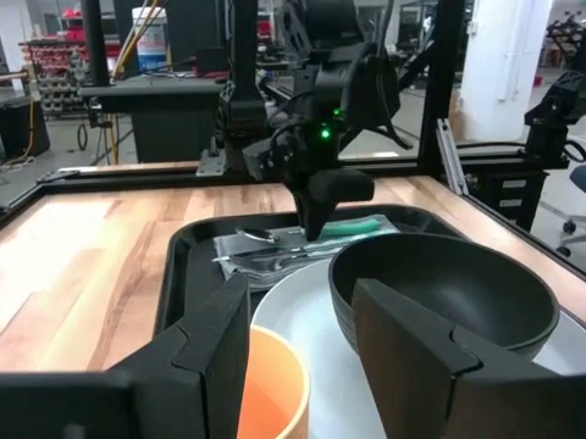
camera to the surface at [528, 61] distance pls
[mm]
3647
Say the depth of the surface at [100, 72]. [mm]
1074
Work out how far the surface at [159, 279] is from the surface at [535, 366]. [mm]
443
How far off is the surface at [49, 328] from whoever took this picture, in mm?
371
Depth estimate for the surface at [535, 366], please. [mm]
62
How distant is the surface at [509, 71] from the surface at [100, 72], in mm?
3669
